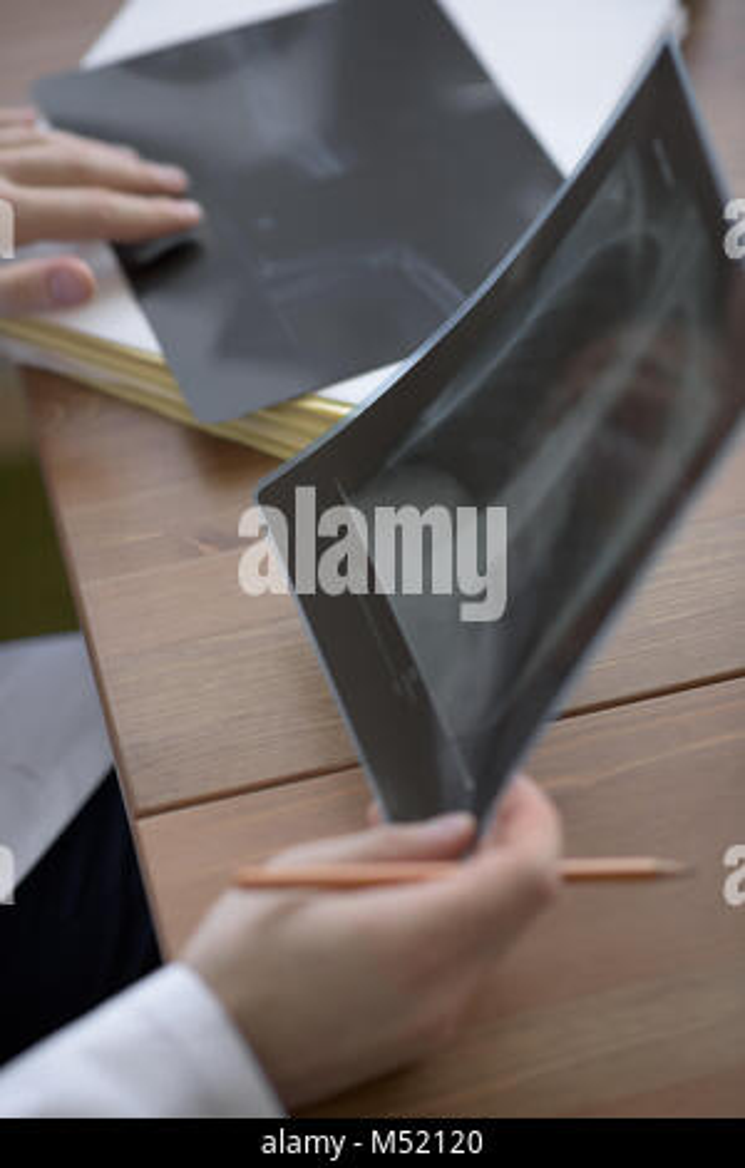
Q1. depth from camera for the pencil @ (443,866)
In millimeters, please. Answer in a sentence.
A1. The pencil @ (443,866) is at a depth of 715mm.

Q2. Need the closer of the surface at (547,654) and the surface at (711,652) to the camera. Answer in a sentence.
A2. Of the surface at (711,652) and the surface at (547,654), the one nearer the lens is the surface at (547,654).

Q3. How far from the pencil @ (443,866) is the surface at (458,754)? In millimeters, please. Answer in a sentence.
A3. Going straight from the surface at (458,754) to the pencil @ (443,866) covers 53mm.

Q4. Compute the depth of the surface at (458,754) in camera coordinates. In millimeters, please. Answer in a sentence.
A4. Relative to the camera, the surface at (458,754) sits at a depth of 752mm.

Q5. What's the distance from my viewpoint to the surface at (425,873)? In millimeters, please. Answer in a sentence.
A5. The surface at (425,873) appears at a camera distance of 710mm.

